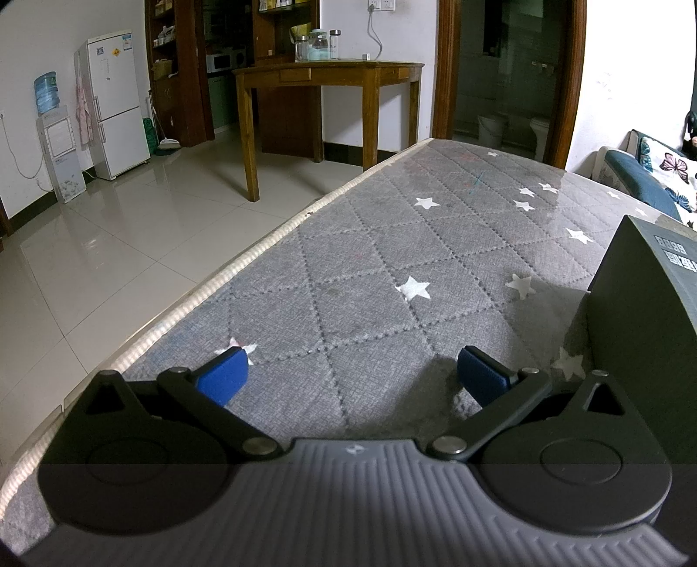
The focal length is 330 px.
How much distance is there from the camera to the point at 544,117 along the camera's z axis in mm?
2555

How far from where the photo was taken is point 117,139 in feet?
7.08

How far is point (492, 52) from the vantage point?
2.83 metres

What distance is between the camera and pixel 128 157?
7.685ft

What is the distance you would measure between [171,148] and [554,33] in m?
4.13

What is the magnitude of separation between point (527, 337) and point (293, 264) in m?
0.15

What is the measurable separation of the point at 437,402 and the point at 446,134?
1.97 metres

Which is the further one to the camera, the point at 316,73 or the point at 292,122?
the point at 292,122

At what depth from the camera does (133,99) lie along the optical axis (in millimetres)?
2142

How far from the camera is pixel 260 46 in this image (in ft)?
6.48

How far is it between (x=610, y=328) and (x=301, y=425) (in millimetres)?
165

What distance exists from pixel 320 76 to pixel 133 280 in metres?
1.20

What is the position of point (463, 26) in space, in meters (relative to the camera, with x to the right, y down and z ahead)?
(1.267, -2.870, 2.799)

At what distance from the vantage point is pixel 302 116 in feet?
7.00

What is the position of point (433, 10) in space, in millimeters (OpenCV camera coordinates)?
(445, -1488, 1348)

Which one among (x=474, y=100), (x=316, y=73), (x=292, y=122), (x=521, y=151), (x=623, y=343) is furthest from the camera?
(x=474, y=100)

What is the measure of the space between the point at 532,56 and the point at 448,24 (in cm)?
182.2

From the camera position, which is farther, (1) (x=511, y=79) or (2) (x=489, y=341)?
(1) (x=511, y=79)

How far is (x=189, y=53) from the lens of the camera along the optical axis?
2295mm

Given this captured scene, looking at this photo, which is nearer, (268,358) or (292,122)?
(268,358)

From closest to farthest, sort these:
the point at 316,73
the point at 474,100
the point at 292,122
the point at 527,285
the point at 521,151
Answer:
1. the point at 527,285
2. the point at 316,73
3. the point at 292,122
4. the point at 521,151
5. the point at 474,100

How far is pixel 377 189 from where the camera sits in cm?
30.7

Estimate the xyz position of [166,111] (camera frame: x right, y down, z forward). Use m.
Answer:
(-2.026, -1.729, 2.728)
